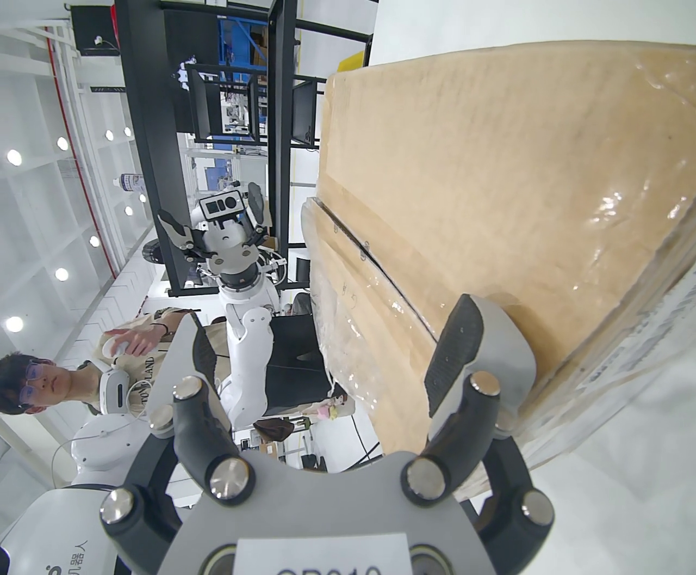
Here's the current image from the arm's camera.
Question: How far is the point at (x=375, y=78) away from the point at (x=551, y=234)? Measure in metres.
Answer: about 0.142 m

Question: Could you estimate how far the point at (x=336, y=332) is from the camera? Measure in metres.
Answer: about 0.265 m

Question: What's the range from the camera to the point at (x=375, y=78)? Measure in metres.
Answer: about 0.150 m

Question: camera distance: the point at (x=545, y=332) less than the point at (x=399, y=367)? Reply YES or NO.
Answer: YES

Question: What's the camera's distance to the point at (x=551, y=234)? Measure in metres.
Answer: about 0.070 m

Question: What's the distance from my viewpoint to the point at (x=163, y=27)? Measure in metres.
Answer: about 0.671 m

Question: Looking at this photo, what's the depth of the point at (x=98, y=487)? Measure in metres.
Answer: about 0.384 m

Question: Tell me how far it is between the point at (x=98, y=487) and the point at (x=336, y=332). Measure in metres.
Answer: about 0.469 m

